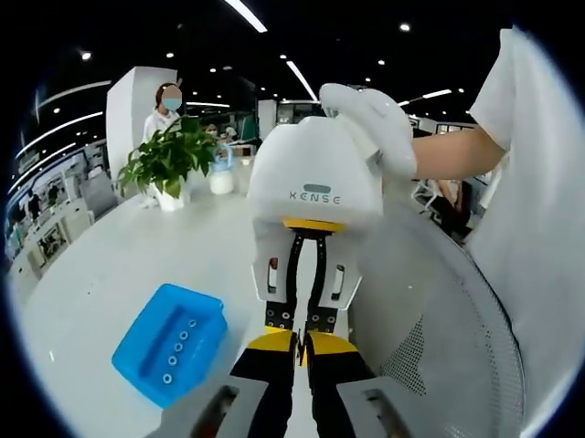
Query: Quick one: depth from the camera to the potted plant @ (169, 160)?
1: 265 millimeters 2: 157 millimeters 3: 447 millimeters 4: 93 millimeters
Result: 3: 447 millimeters
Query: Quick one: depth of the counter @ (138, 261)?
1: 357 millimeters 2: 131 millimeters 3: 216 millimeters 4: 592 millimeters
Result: 1: 357 millimeters
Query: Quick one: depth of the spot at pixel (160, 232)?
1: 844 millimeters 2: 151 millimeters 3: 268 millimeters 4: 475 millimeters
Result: 4: 475 millimeters
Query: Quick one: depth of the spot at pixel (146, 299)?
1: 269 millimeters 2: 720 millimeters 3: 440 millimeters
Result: 1: 269 millimeters
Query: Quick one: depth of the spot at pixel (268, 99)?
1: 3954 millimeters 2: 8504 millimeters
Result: 1: 3954 millimeters
